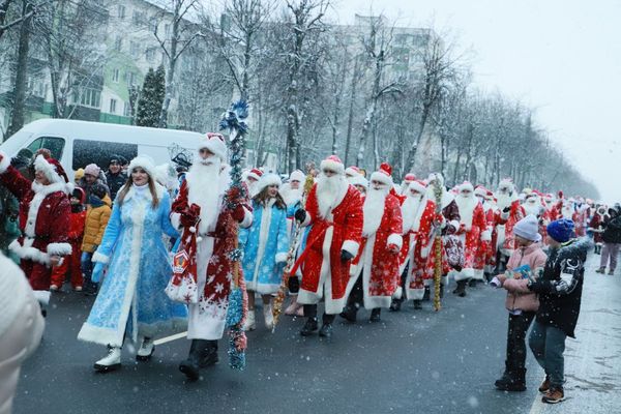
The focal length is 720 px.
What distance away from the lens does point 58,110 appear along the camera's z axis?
33844mm

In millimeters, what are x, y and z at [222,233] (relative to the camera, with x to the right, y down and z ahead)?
(-759, 227, 6172)

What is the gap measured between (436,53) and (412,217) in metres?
30.3

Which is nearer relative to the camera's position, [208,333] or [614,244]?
[208,333]

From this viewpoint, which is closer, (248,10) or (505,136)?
(248,10)

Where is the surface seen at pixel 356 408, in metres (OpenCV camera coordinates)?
(0.36, 1.59, 5.68)

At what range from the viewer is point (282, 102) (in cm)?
3145

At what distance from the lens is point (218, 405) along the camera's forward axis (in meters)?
5.44

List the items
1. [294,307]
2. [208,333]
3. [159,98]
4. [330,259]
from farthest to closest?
1. [159,98]
2. [294,307]
3. [330,259]
4. [208,333]

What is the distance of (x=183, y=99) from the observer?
50125 millimetres

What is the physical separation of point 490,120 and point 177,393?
65.3 meters

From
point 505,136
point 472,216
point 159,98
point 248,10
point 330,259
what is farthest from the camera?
point 505,136

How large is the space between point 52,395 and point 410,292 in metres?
6.88

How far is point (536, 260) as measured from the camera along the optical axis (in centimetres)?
632

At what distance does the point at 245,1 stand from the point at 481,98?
144ft

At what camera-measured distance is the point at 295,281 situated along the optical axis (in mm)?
8094

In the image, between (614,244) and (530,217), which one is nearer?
(530,217)

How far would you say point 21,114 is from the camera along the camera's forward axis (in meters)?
20.0

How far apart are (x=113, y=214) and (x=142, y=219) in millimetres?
285

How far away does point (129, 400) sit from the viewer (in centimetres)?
534

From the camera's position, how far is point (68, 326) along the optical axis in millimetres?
7723

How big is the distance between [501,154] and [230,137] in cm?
7153

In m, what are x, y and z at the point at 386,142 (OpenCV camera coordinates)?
(6.87, -5.84, 64.94)
